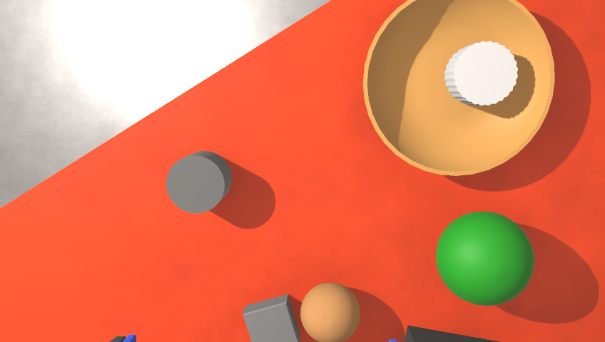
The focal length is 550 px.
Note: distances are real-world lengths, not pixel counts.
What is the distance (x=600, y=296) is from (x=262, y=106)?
30.1cm

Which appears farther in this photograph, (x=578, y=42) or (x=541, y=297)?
(x=541, y=297)

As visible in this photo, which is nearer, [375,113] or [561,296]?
[375,113]

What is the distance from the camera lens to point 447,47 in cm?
40.0

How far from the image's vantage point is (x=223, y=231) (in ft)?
1.401

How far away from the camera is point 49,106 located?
3.952ft

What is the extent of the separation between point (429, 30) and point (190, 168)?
0.199 m

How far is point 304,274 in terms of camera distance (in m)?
0.430

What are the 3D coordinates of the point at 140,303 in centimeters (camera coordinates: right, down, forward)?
(-12.9, 10.7, 43.7)

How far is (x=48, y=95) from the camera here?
3.941 feet

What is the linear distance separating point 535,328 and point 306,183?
215 millimetres

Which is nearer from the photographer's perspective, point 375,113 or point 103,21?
point 375,113

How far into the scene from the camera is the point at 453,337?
16.71 inches

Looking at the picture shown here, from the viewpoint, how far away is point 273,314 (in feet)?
1.364

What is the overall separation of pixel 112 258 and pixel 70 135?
87.3 cm

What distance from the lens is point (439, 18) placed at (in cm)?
39.1

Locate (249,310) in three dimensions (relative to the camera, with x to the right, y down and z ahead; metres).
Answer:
(-0.041, 0.108, 0.421)

